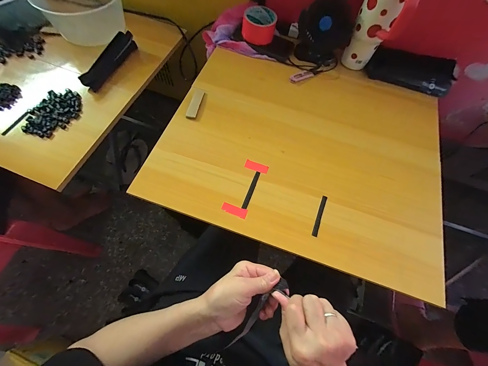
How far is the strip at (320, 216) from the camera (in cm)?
42.9
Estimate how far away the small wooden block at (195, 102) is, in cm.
52.0
